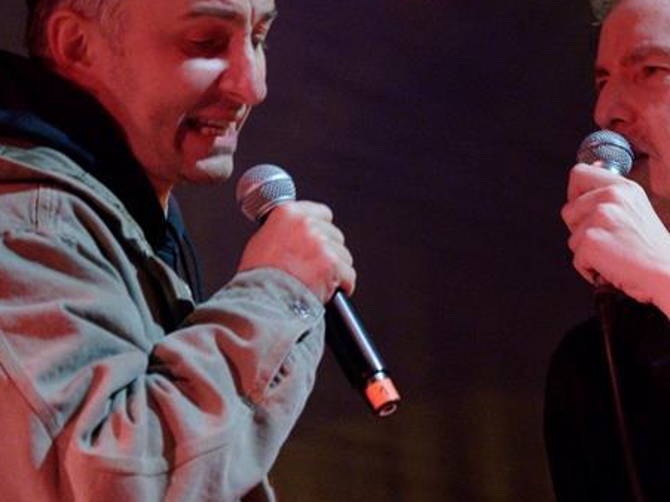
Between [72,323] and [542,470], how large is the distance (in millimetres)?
845

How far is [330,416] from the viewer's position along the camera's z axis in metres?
2.43

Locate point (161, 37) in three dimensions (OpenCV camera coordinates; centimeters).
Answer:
(-21, -25, 214)

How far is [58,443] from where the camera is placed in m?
1.75

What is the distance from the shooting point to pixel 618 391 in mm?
2292

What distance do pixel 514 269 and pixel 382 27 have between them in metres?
0.39

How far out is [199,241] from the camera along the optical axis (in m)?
2.45

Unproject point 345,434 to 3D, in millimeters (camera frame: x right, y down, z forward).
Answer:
(14, 249, 2423)

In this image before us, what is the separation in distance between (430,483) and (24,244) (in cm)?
79

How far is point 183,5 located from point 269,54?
1.11 ft

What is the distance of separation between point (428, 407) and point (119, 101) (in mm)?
624

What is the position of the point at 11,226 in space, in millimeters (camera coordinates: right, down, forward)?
(-335, -25, 1874)

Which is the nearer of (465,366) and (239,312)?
(239,312)

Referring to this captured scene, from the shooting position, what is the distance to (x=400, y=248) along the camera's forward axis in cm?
246

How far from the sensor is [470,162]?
2.50 metres

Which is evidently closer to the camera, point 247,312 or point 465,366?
point 247,312

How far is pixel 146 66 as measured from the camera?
7.01ft

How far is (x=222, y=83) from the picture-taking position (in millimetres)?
2161

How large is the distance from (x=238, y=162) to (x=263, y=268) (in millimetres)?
501

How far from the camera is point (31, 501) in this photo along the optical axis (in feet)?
5.77
